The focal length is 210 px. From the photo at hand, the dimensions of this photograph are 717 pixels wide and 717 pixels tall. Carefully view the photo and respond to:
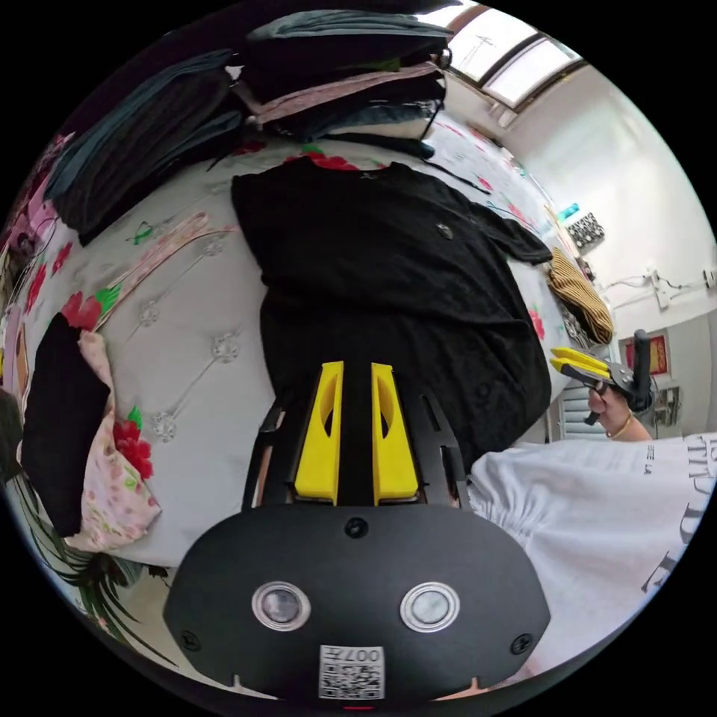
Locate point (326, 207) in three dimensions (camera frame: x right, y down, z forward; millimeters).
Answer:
(-48, -219, 244)

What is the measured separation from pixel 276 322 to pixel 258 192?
0.672 ft

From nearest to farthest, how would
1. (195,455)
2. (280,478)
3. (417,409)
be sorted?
(280,478) → (417,409) → (195,455)

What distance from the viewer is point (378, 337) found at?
22.9cm

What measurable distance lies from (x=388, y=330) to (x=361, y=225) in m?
0.157

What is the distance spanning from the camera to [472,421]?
0.253 meters

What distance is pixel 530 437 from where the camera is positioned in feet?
1.055

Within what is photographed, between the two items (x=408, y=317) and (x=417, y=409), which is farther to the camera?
(x=408, y=317)

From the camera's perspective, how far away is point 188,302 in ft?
0.587

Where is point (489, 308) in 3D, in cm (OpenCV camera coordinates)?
(21.2, -9.2, 30.0)

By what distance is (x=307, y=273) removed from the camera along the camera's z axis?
207 mm

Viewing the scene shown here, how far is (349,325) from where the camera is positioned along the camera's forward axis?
0.220 meters

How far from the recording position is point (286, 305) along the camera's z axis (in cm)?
20.7

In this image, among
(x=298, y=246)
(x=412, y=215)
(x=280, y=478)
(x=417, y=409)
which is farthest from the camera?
(x=412, y=215)

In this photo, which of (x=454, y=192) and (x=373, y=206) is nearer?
(x=373, y=206)

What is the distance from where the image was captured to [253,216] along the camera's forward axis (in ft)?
0.676

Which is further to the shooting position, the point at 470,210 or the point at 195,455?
the point at 470,210

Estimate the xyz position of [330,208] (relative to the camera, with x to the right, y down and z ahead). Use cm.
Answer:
(-4.2, -21.9, 24.6)

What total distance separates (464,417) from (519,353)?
17.8 cm

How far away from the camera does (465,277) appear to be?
293 mm

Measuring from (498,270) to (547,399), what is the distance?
0.942 ft

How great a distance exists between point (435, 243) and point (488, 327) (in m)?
0.157

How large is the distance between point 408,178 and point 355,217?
0.198 meters
